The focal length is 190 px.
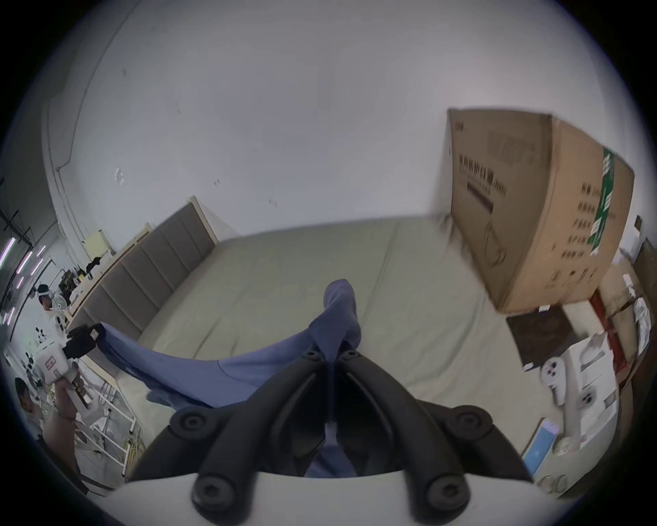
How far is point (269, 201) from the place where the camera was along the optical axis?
1.020 metres

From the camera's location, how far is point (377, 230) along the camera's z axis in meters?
0.845

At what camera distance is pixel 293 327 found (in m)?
0.543

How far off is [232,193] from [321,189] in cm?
55.2

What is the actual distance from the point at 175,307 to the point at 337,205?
0.988 metres

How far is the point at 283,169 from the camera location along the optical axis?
34.80 inches

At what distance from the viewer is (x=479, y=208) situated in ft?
1.646

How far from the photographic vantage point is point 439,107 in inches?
21.30

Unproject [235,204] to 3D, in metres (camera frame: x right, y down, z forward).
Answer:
(-0.569, -0.362, 1.070)

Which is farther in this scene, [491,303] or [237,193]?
[237,193]

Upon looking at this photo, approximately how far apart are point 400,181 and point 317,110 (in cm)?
49.3

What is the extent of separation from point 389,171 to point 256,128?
2.208ft

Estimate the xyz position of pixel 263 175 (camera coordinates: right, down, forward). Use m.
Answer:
(-0.339, -0.460, 0.922)

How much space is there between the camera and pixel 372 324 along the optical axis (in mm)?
492

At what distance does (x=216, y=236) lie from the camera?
4.185ft

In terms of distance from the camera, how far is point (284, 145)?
798 millimetres

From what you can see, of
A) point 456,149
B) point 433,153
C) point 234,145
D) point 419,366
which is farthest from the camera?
point 234,145

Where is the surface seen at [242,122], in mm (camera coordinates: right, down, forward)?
(-428, -700, 739)

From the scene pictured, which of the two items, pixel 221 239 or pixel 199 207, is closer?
pixel 199 207

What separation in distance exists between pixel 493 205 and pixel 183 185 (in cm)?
164.7

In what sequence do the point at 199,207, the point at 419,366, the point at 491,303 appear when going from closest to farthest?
the point at 419,366 → the point at 491,303 → the point at 199,207

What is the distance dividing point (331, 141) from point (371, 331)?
0.777 metres

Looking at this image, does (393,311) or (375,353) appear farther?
(393,311)
